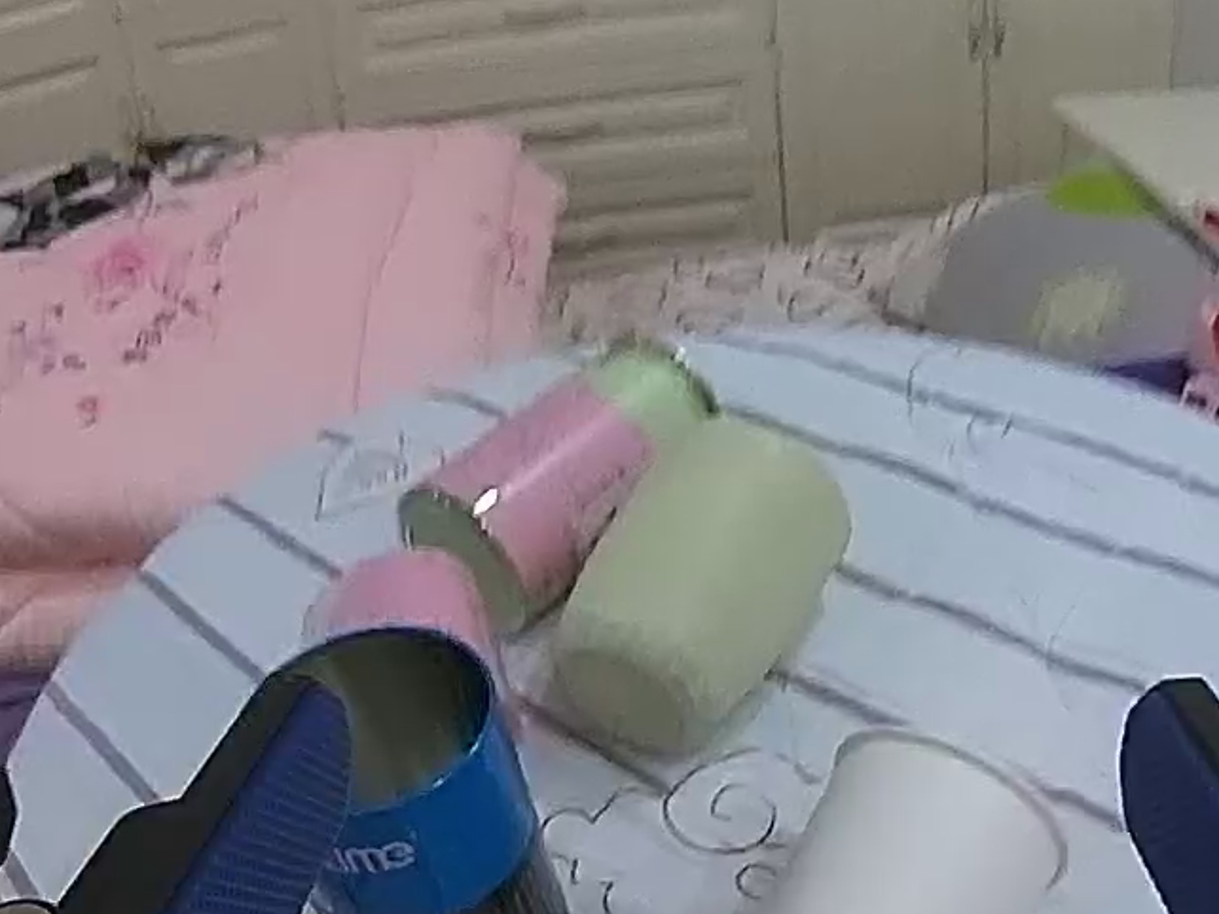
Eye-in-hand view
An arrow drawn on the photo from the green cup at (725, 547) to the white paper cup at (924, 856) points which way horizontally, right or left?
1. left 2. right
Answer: 2.
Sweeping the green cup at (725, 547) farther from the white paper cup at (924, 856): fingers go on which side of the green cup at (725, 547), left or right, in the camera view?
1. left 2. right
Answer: 2.
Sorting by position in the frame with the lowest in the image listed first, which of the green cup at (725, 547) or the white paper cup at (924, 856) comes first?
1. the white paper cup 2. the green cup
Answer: 1.
